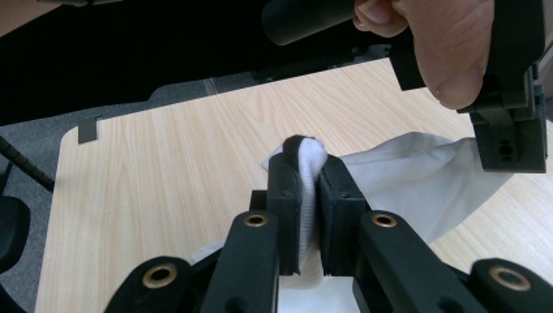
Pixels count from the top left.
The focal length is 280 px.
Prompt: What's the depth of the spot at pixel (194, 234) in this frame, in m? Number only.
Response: 0.260

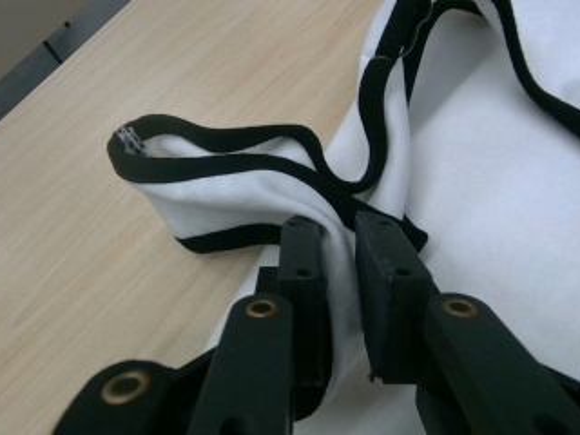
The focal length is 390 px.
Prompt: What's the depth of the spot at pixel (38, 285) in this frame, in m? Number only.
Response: 0.187

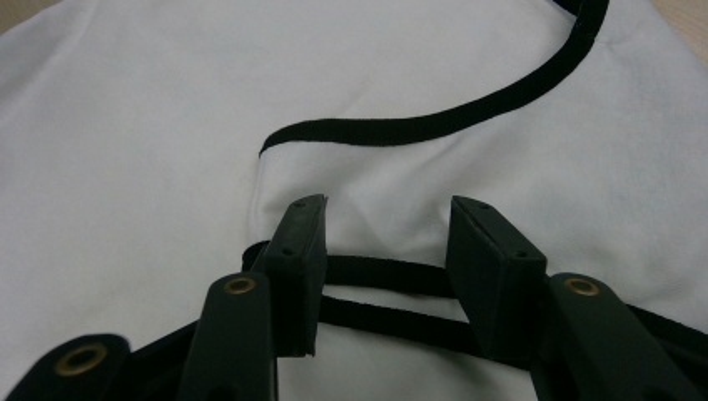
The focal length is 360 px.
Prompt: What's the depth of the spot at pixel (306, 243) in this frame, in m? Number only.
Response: 0.076

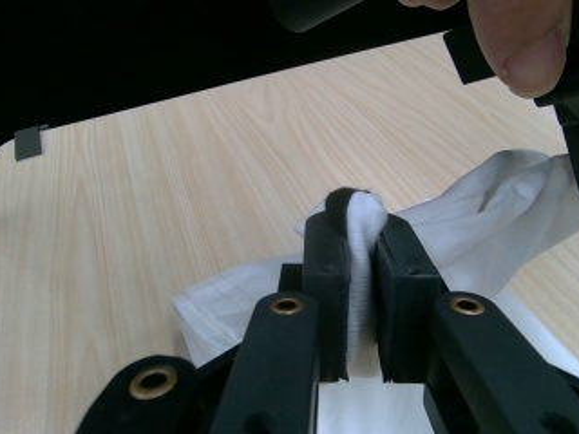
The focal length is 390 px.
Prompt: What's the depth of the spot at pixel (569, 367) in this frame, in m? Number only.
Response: 0.201

